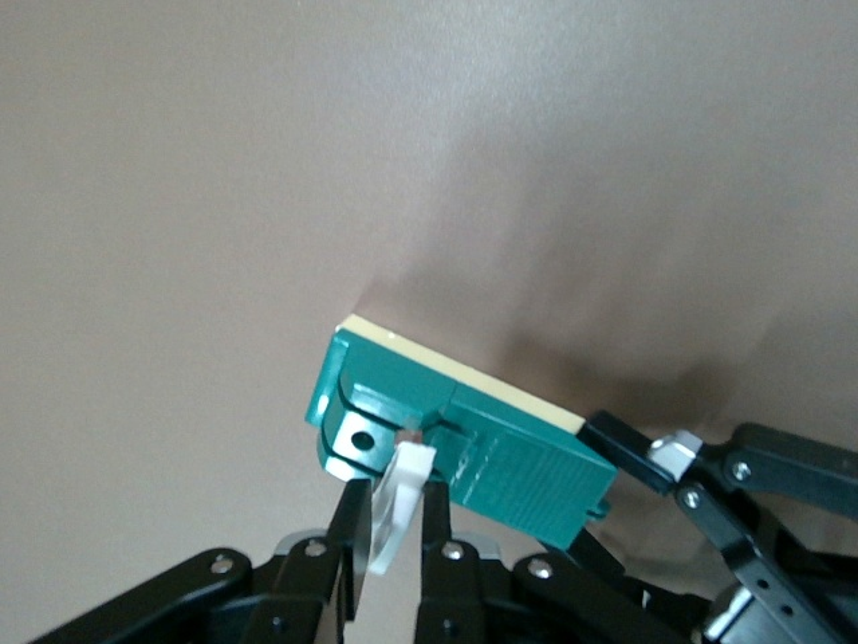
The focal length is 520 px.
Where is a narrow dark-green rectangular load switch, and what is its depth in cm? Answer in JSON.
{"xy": [514, 463], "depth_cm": 19.3}
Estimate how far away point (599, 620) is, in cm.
9.5
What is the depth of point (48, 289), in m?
0.251
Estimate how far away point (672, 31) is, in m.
0.165
